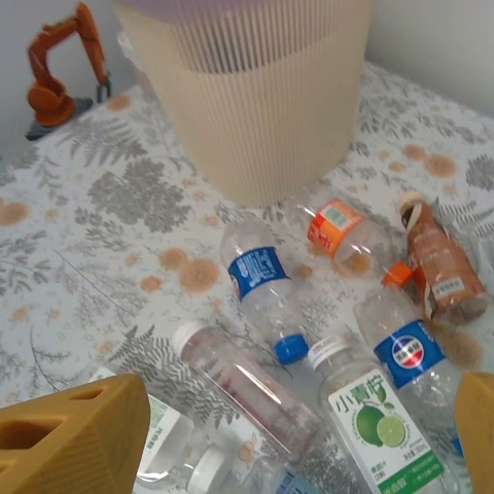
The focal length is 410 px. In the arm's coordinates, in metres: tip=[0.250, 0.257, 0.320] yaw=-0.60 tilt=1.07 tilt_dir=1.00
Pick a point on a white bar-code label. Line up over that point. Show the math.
White bar-code label: pixel (453, 285)
Where the gripper would land: (321, 492)
Gap right in the picture ≈ 0.127 m
Gap up in the picture ≈ 0.158 m
Picture right, in the arm's axes = (cos(yaw), sin(yaw)) = (cos(-0.60), sin(-0.60)) = (0.825, -0.565)
Picture up, in the arm's axes = (-sin(yaw), cos(yaw)) = (0.565, 0.825)
Move = gap right × picture right + gap up × picture up = 0.127 × (0.825, -0.565) + 0.158 × (0.565, 0.825) = (0.194, 0.059) m
Target = tip + move = (0.250, 0.257) + (0.194, 0.059) = (0.444, 0.316) m
Length of the move = √(0.194² + 0.059²) = 0.203 m
Lined up before the move (within 0.02 m)? 0.203 ≥ 0.02, so no
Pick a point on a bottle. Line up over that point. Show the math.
Bottle: pixel (260, 280)
Where the gripper would land: (321, 492)
Gap right in the picture ≈ -0.052 m
Gap up in the picture ≈ 0.174 m
Picture right, in the arm's axes = (cos(yaw), sin(yaw)) = (cos(-0.60), sin(-0.60)) = (0.825, -0.565)
Picture up, in the arm's axes = (-sin(yaw), cos(yaw)) = (0.565, 0.825)
Move = gap right × picture right + gap up × picture up = -0.052 × (0.825, -0.565) + 0.174 × (0.565, 0.825) = (0.055, 0.173) m
Target = tip + move = (0.250, 0.257) + (0.055, 0.173) = (0.305, 0.430) m
Length of the move = √(0.055² + 0.173²) = 0.182 m
Lined up before the move (within 0.02 m)? 0.182 ≥ 0.02, so no
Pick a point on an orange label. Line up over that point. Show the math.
Orange label: pixel (336, 218)
Where the gripper would land: (321, 492)
Gap right in the picture ≈ 0.024 m
Gap up in the picture ≈ 0.242 m
Picture right, in the arm's axes = (cos(yaw), sin(yaw)) = (cos(-0.60), sin(-0.60)) = (0.825, -0.565)
Picture up, in the arm's axes = (-sin(yaw), cos(yaw)) = (0.565, 0.825)
Move = gap right × picture right + gap up × picture up = 0.024 × (0.825, -0.565) + 0.242 × (0.565, 0.825) = (0.157, 0.186) m
Target = tip + move = (0.250, 0.257) + (0.157, 0.186) = (0.407, 0.443) m
Length of the move = √(0.157² + 0.186²) = 0.243 m
Lined up before the move (within 0.02 m)? 0.243 ≥ 0.02, so no
